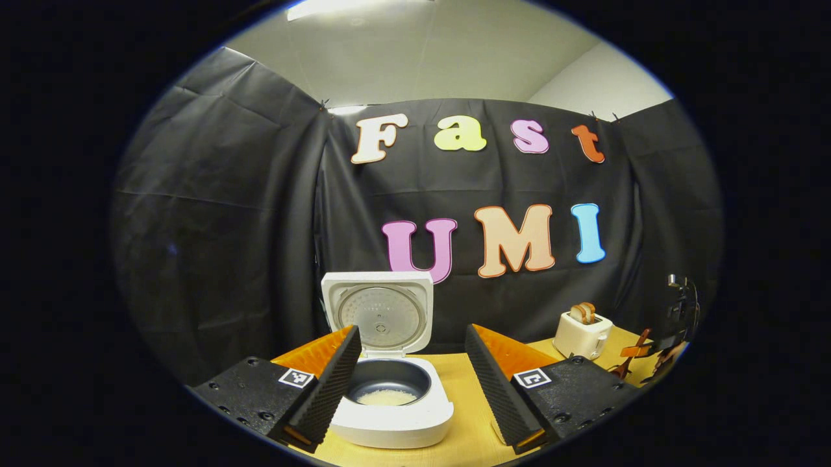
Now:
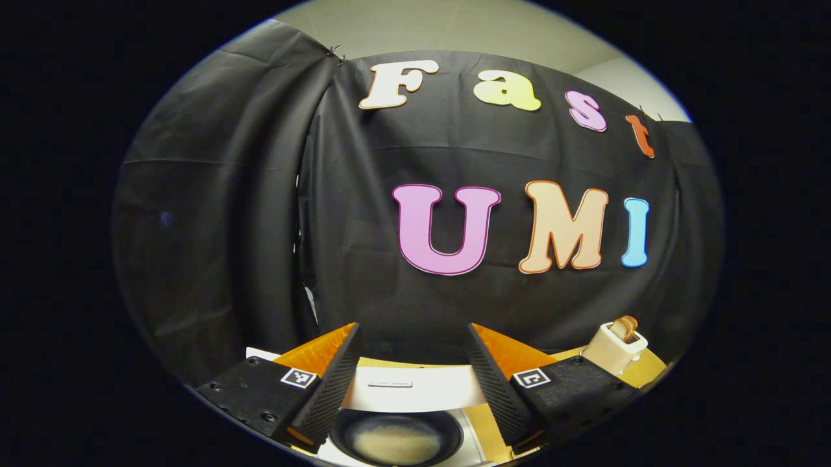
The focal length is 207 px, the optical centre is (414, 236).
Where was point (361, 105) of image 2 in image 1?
[352, 160]
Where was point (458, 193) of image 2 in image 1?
[427, 225]
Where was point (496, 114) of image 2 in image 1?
[452, 158]
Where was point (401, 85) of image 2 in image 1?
[380, 141]
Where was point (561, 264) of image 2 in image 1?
[515, 268]
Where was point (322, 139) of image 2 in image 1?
[327, 190]
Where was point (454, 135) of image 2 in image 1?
[421, 182]
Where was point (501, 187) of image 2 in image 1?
[457, 216]
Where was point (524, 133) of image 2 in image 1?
[473, 171]
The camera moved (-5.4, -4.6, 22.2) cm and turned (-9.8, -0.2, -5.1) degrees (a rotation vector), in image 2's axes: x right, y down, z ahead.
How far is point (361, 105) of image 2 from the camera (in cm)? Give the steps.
In image 1: (352, 160)
Lens distortion: too large to triangulate
Depth by eye ≈ 57.8 cm
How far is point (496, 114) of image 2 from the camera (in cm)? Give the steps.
In image 1: (452, 158)
Lens distortion: too large to triangulate
Depth by eye ≈ 47.6 cm
